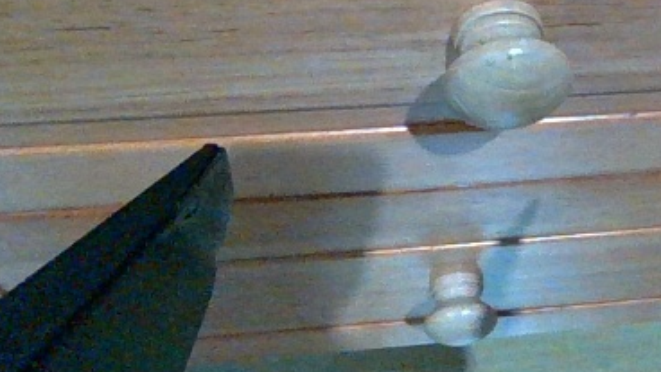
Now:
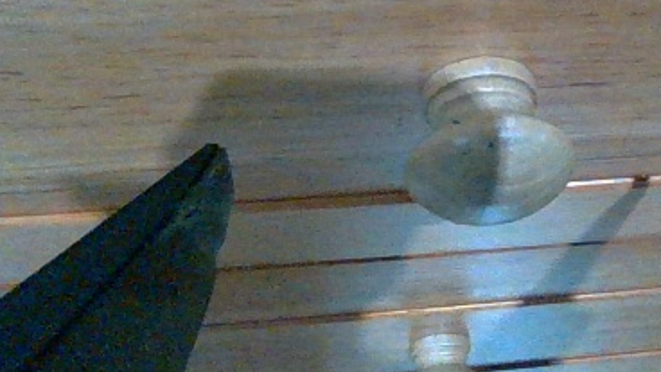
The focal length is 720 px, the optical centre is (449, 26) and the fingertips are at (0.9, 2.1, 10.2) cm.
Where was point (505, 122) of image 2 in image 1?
[519, 42]
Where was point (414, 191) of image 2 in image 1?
[446, 108]
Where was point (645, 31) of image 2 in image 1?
out of view
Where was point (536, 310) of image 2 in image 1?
[540, 248]
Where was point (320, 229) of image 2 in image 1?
[362, 158]
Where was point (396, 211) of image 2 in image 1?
[426, 141]
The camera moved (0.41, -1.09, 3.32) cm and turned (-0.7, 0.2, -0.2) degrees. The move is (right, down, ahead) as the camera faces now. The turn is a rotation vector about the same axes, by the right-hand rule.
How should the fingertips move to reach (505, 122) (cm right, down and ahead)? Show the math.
Match in image 1: (519, 42)
Lens distortion: small
With the camera's turn undone = (519, 42) rotated by (0.7, -0.2, 0.2) degrees = (516, 33)
Parallax in y = 33 - 122 = -89 px
Pixels from centre = 33 - 26 = 7 px
Depth = (focal length * move down - pixels from centre * move ahead) / parallax = (720 * (-1.09) - 7 * 3.32) / (-89) = (-784.8 - 23.24) / (-89) = -808.04 / (-89) = 9.1 cm
Right of the camera = (x - centre x) * depth / focal length = (505 - 449) * 9.1 / 720 = 0.7 cm
Down from the camera = (y - centre y) * depth / focal length = (122 - 26) * 9.1 / 720 = 1.2 cm
From the fingertips = (right, down, depth) - fingertips = (0.7, 1.2, 9.1) - (0.9, 2.1, 10.2) = (-0.2, -0.9, -1.1) cm
Between the fingers? maybe
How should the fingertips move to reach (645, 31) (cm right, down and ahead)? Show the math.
Match in image 1: out of view, so can't triangulate
Depth ≈ 10.1 cm
Right of the camera = (x - centre x) * depth / focal length = (645 - 449) * 10.1 / 720 = 2.7 cm
Down from the camera = (y - centre y) * depth / focal length = (31 - 26) * 10.1 / 720 = 0.1 cm
From the fingertips = (right, down, depth) - fingertips = (2.7, 0.1, 10.1) - (0.9, 2.1, 10.2) = (1.8, -2.0, -0.1) cm
Between the fingers? no
